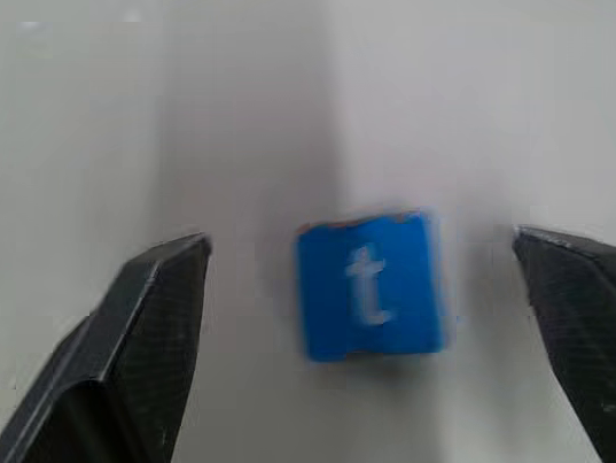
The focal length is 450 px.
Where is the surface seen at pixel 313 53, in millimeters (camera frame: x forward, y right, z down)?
(129, 2, -51)

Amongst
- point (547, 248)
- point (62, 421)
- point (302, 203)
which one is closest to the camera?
point (62, 421)

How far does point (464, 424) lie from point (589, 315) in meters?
0.04

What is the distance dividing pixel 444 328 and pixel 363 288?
2.1 cm

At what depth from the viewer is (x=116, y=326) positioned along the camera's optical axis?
0.06m

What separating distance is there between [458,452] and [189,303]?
0.06 meters

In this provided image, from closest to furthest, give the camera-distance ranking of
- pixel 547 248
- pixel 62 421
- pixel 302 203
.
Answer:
pixel 62 421 < pixel 547 248 < pixel 302 203

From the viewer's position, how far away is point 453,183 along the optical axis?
0.363 feet

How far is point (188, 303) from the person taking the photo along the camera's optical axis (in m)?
0.09

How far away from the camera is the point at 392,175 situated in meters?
0.11

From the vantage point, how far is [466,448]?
0.09 metres

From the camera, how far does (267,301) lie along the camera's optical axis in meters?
0.11

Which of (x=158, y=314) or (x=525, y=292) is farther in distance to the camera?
(x=525, y=292)

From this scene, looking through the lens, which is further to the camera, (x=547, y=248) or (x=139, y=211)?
(x=139, y=211)

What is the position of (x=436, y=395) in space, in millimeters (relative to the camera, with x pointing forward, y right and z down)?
(98, 28, 35)

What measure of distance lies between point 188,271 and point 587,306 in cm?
6.9

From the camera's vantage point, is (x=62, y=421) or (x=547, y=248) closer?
(x=62, y=421)

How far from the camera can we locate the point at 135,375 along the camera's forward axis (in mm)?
63

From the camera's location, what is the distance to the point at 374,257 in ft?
0.32

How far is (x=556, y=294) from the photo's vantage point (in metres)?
0.08

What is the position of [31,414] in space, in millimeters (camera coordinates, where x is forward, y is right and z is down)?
(54, -33, 22)
